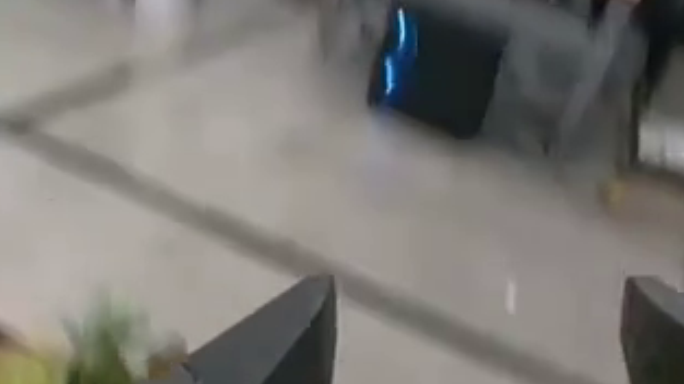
If you measured from the camera, would pixel <346, 92> or pixel <101, 282> be closer?
A. pixel <346, 92>
B. pixel <101, 282>
B
Distance of pixel <438, 160> from the lens?
A. 1.45 m
B. 2.54 m
C. 4.45 m
B
depth check: pixel <534, 142> beyond pixel <105, 136>?
A. Yes
B. No
A
I'm trying to tell which is farther from the camera, pixel <525, 62> or pixel <103, 158>.
A. pixel <525, 62>
B. pixel <103, 158>
A
